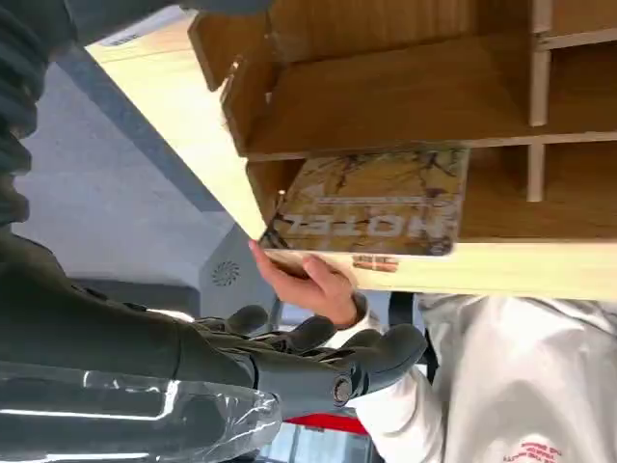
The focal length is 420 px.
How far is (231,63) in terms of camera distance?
0.508 ft

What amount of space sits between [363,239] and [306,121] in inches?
2.59

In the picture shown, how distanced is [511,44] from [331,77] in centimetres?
6.5

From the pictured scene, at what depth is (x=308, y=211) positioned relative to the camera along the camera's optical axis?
125 mm

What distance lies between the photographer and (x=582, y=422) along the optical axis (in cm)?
71.2

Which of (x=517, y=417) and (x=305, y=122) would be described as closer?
(x=305, y=122)

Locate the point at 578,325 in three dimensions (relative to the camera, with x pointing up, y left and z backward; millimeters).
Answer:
(-173, -496, -754)

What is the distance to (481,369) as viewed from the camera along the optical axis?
0.79 m

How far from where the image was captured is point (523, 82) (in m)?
0.13

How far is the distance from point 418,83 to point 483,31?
3.2 centimetres

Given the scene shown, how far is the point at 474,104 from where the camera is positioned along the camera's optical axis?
132 millimetres

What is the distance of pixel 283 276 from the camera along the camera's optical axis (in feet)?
1.72

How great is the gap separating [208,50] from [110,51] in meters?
0.19

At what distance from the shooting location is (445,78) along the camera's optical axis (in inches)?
5.64

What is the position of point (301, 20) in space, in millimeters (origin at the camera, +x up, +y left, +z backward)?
(85, 3, -169)

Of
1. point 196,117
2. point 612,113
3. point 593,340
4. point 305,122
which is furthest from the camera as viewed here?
point 593,340

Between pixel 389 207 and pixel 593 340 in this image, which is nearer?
pixel 389 207
